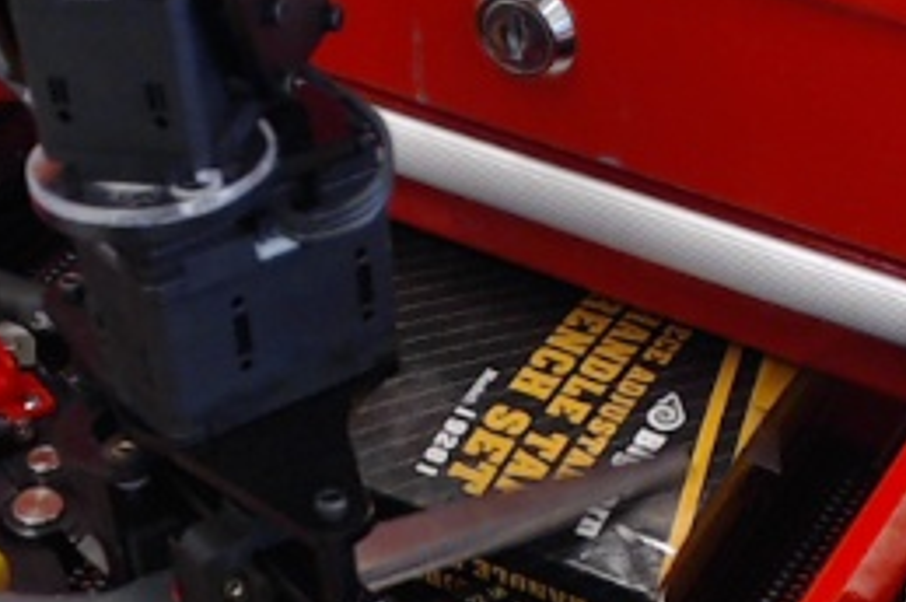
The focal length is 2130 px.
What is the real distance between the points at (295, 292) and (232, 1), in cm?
5.5
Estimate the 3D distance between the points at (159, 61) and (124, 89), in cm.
0.8
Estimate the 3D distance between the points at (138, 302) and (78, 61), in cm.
3.9
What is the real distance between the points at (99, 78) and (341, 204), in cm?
4.6
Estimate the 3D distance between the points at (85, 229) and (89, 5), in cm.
3.4
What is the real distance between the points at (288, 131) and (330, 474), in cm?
5.6
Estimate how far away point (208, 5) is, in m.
0.315
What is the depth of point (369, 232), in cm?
35.1
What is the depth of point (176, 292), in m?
0.334
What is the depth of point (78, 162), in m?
0.327
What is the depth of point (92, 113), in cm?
32.1
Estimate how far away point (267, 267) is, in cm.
34.2
